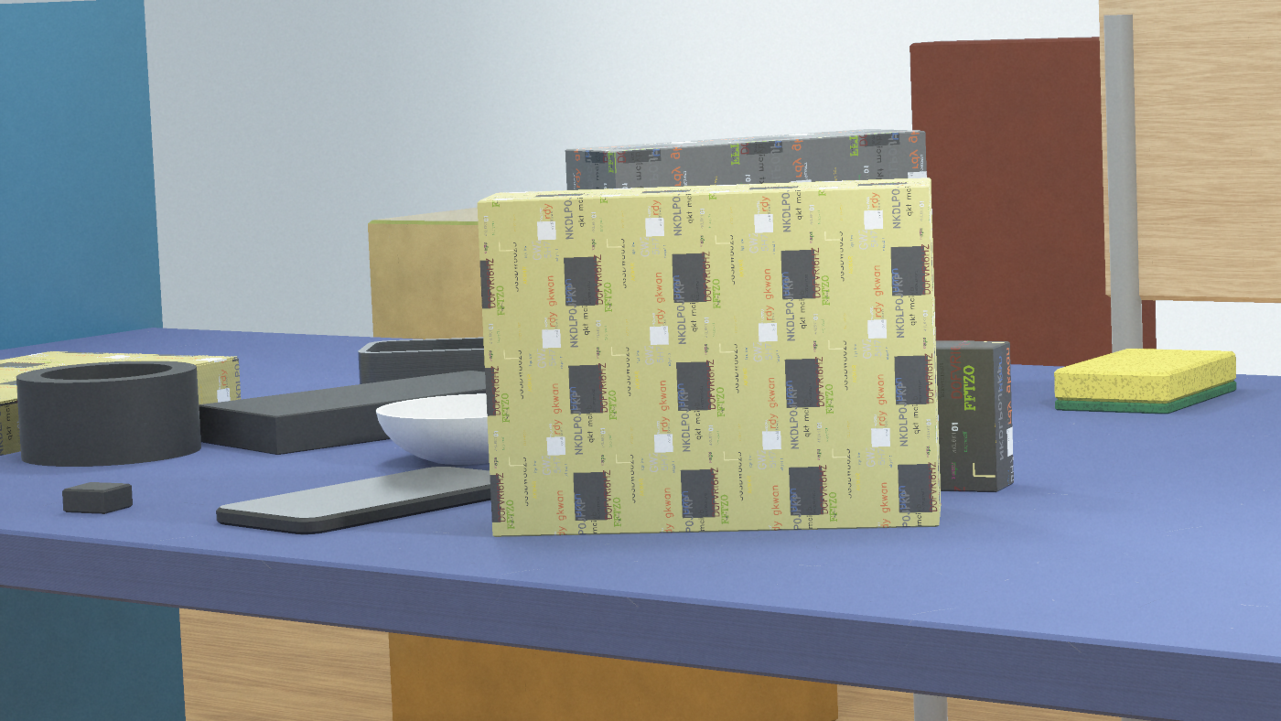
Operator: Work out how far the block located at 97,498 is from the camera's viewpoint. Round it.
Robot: 1.7 metres
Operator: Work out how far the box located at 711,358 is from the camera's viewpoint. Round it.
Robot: 1.5 metres
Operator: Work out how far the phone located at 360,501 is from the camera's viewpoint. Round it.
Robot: 1.6 metres
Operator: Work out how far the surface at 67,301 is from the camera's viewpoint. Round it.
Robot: 2.6 metres
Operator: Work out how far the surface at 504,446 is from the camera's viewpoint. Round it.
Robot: 1.5 metres
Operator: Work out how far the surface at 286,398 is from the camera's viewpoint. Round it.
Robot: 1.9 metres
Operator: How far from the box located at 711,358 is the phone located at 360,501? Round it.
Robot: 0.2 metres
